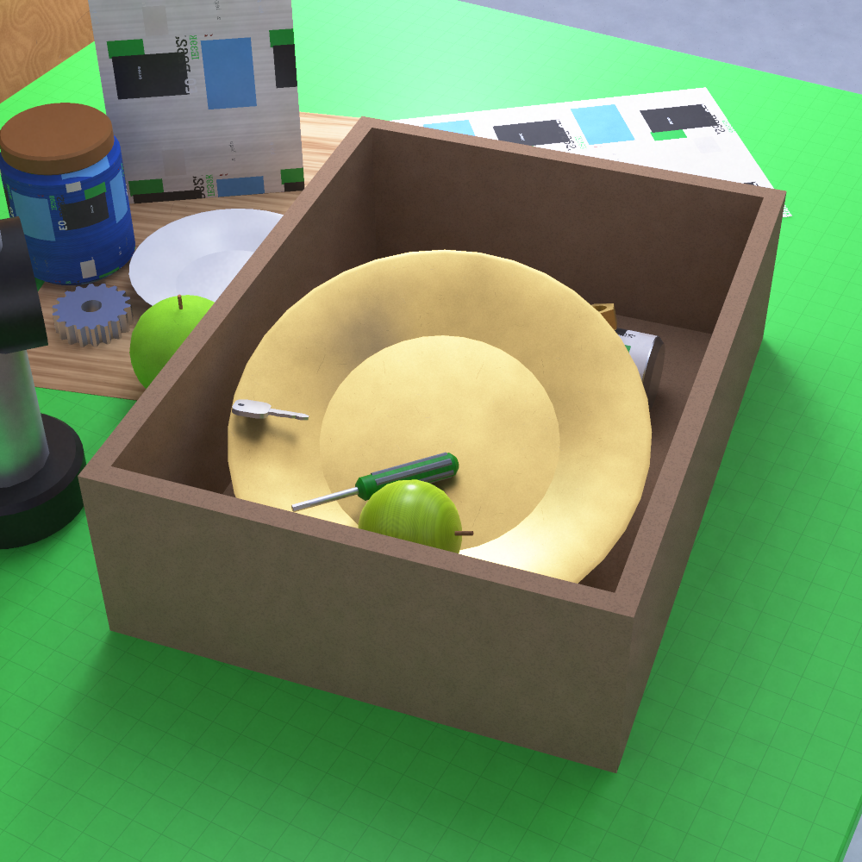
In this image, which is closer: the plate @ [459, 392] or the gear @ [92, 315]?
the plate
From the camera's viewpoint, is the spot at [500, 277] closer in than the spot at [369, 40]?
yes
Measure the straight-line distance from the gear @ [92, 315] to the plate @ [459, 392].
about 31.3 centimeters
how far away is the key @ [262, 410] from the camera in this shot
about 91.3 centimeters
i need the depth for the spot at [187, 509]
about 81.4 centimeters
